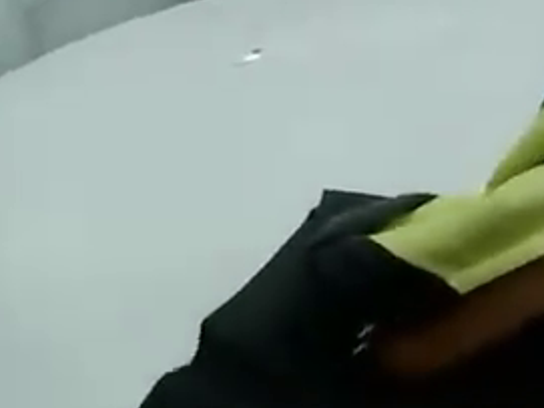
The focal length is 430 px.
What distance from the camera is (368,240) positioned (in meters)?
0.126

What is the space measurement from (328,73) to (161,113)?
0.146 metres

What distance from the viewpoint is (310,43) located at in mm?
442

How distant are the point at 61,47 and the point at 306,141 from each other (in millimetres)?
942

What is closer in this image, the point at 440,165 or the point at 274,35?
the point at 440,165

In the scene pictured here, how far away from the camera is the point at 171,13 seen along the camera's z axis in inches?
32.49

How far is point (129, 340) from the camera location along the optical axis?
16.7cm

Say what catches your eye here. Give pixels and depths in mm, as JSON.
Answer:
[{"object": "desk", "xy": [386, 33], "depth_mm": 441}, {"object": "white table", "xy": [125, 204], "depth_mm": 251}]

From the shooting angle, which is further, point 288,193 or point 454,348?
point 288,193

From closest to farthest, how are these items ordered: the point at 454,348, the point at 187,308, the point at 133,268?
the point at 454,348
the point at 187,308
the point at 133,268

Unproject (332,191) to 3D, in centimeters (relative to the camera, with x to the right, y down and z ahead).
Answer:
(3.0, -0.6, 21.5)

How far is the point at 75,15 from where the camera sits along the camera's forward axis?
35.71 inches

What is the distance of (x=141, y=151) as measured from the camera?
0.994 feet

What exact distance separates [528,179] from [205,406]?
12.7 centimetres

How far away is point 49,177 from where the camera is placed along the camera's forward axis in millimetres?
310

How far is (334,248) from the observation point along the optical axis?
0.133m

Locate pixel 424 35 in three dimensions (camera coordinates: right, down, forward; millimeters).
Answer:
(159, -192, 427)

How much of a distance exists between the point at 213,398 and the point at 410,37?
0.415 meters
